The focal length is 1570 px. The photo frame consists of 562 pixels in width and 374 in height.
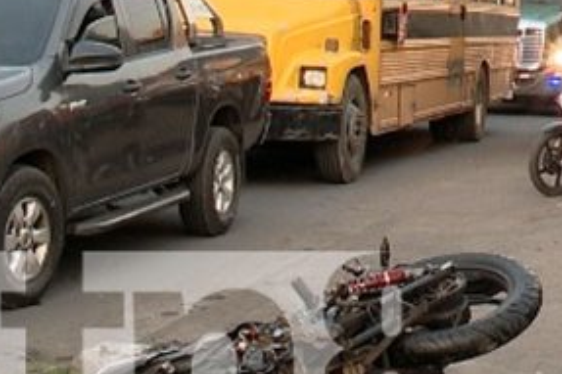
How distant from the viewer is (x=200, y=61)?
11203 millimetres

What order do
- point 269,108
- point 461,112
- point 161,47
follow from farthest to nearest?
point 461,112
point 269,108
point 161,47

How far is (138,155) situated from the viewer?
33.5ft

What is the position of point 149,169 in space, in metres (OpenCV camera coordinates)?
(-0.86, -0.12, 10.42)

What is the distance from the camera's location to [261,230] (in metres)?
12.1

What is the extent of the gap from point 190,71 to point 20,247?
2.62m

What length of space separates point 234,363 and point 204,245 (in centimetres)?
598

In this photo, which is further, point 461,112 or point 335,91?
point 461,112

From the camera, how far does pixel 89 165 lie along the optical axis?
956cm

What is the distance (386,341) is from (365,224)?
22.8 feet

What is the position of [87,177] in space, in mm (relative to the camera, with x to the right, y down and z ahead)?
(-1159, -58, 9553)

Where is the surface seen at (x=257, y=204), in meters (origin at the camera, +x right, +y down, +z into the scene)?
(-0.20, 0.15, 13.59)

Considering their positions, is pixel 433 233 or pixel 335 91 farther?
pixel 335 91

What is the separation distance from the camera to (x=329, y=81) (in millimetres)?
14329

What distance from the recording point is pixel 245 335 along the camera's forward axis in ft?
18.3

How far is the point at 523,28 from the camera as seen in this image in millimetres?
26409

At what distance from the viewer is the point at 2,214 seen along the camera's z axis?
8.52 m

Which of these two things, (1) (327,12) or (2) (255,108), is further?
(1) (327,12)

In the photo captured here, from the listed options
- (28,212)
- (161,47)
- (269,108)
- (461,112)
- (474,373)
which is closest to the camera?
(474,373)

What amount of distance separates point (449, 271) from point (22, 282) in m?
3.58

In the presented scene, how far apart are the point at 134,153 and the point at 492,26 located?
11.6 meters

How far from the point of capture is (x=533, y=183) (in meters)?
14.0

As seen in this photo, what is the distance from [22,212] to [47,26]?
1.33 m
